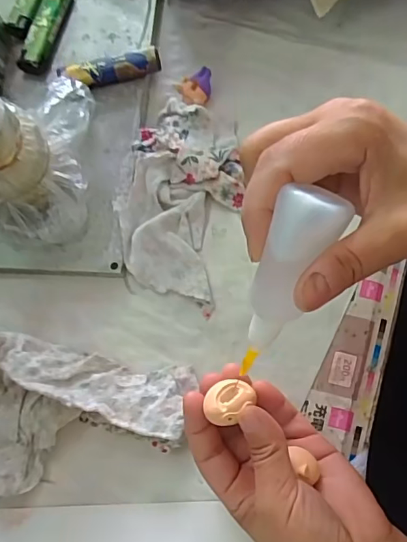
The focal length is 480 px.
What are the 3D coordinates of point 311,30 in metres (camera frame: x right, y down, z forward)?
(0.092, -0.190, 0.426)

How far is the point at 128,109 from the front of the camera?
0.420m

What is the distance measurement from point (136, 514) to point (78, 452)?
6.1 centimetres

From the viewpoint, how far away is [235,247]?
14.55 inches

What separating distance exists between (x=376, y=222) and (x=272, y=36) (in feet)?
0.887

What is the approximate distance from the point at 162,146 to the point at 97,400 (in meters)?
0.198

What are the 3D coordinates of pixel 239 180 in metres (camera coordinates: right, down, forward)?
(0.030, -0.063, 0.374)

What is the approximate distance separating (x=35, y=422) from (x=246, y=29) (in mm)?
351

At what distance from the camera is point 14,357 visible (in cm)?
33.4

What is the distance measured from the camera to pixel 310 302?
8.42 inches

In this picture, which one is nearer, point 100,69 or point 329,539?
point 329,539

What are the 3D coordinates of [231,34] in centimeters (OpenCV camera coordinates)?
(2.8, -18.5, 43.7)

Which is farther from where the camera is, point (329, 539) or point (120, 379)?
point (120, 379)

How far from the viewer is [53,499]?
1.055 ft

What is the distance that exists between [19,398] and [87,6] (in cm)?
32.5

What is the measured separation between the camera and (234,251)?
14.52 inches

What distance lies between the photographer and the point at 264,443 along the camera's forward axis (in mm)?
247

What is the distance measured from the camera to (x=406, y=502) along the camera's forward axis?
1.271 feet

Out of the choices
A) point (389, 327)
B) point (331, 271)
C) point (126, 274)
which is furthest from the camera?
point (126, 274)

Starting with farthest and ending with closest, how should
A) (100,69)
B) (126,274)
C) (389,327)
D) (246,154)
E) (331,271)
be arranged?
(100,69)
(126,274)
(389,327)
(246,154)
(331,271)

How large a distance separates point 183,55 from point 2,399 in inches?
12.13

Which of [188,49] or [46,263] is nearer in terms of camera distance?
[46,263]

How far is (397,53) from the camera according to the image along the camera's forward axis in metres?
0.400
